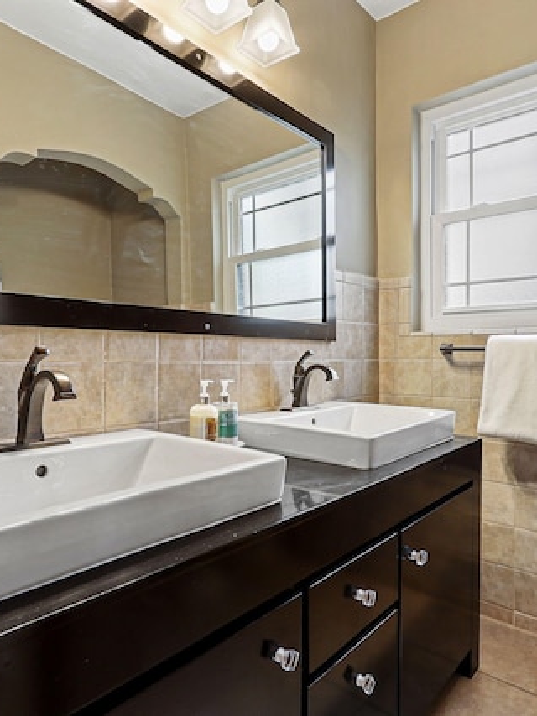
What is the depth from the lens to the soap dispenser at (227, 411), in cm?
125.6
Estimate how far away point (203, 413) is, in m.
1.225
